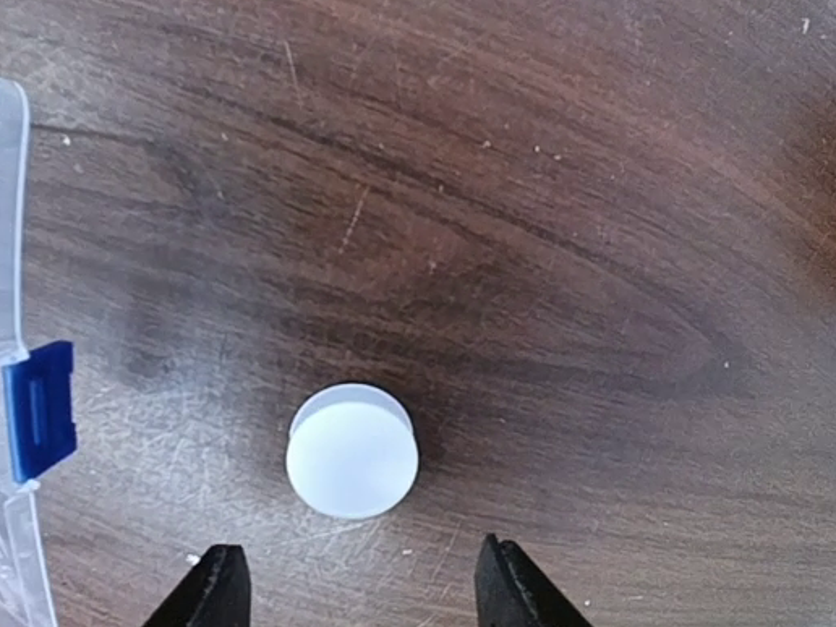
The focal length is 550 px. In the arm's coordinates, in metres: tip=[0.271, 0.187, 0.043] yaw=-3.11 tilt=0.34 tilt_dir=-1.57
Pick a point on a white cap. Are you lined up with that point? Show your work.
White cap: at (350, 438)
Where the gripper would land: (360, 516)
Error right in the image: about -0.001 m
Error up in the image: about 0.019 m
Image right, in the arm's axes = (cos(yaw), sin(yaw)) = (cos(-3.11), sin(-3.11)) = (-1.000, -0.032)
Image up, in the arm's axes = (-sin(yaw), cos(yaw)) = (0.032, -1.000)
Move = error right * image right + error up * image up = -0.001 * (-1.000, -0.032) + 0.019 * (0.032, -1.000) = (0.002, -0.019) m
Goal = tip + move = (0.271, 0.187) + (0.002, -0.019) = (0.273, 0.168) m
Length of the move = sqrt(0.002^2 + (-0.019)^2) = 0.019 m
Lined up (within 0.02 m)? 0.019 < 0.02, so yes
